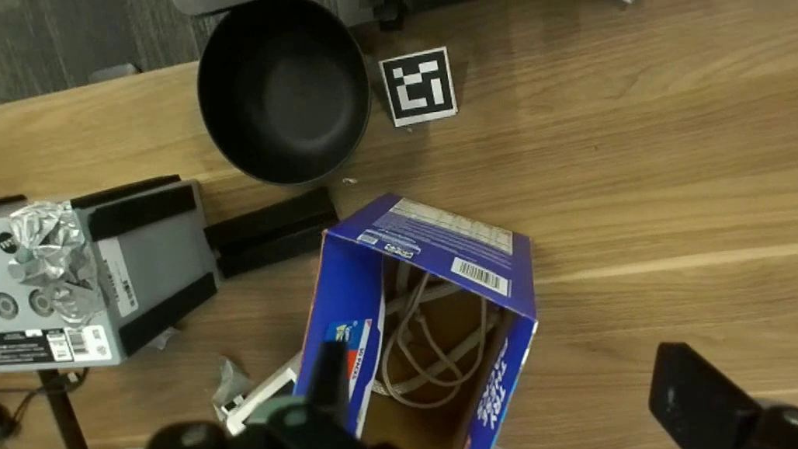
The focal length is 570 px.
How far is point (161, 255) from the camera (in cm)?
57.1
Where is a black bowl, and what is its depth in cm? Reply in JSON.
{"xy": [284, 76], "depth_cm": 59.6}
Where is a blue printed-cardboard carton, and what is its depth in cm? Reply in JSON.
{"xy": [470, 253], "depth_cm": 47.7}
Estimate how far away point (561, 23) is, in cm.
54.3
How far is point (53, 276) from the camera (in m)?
0.458
